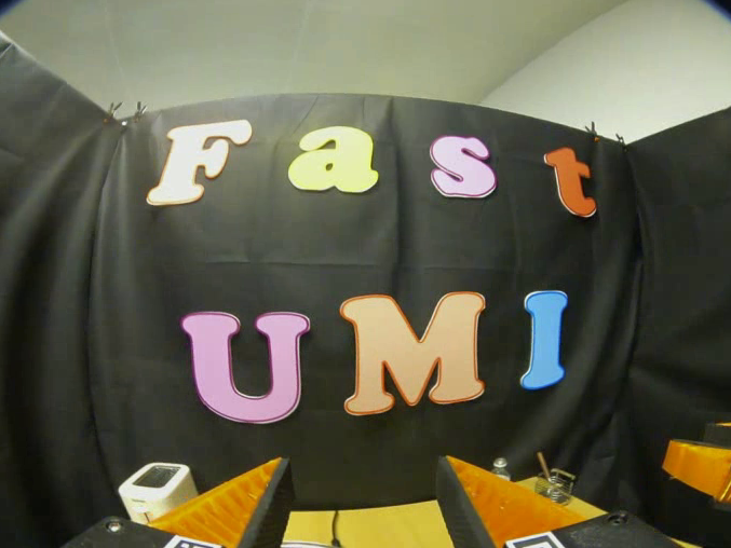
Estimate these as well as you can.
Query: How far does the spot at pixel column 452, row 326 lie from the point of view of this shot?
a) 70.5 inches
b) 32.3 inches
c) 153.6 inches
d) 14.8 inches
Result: b
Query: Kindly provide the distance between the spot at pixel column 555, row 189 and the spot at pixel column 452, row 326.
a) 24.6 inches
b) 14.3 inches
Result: a
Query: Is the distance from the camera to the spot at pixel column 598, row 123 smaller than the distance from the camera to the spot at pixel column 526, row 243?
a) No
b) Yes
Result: a
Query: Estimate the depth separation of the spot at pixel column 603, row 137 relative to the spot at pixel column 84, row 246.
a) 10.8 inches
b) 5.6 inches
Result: a
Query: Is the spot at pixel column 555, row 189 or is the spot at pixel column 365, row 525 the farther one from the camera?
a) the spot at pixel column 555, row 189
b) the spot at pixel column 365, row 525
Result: a
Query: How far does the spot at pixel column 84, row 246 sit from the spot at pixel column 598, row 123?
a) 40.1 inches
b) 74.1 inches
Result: b
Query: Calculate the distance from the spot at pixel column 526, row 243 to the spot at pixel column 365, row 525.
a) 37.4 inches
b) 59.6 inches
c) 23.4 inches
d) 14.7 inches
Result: a
